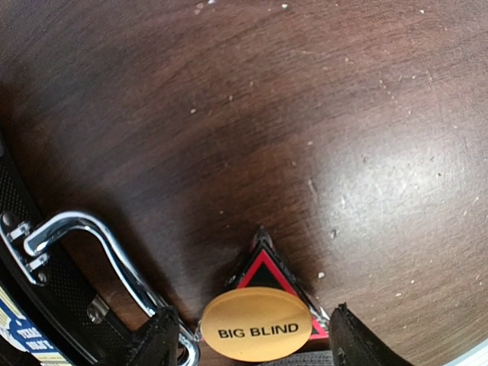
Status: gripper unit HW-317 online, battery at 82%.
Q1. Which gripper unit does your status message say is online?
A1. Unit HW-317

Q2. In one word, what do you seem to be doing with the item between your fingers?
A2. Grasping

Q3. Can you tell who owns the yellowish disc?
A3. No, I can't tell who owns it from the photo.

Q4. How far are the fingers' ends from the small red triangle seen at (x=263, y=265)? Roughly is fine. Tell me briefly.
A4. The gap is 1 inch.

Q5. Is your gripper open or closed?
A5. It is partly open, with its fingers on either side of the disc.

